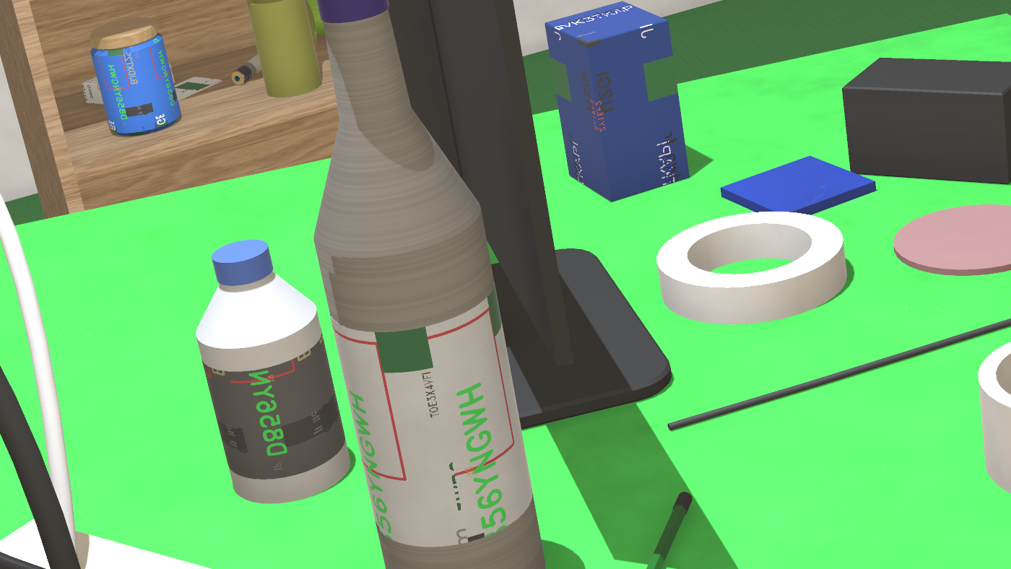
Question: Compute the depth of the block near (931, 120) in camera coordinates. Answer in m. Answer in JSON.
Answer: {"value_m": 1.31}

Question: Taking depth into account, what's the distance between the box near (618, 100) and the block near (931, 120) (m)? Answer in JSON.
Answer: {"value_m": 0.21}

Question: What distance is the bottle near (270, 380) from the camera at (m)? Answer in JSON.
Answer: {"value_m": 1.03}

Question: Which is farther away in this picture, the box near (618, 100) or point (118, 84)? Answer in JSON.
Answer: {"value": "point (118, 84)"}

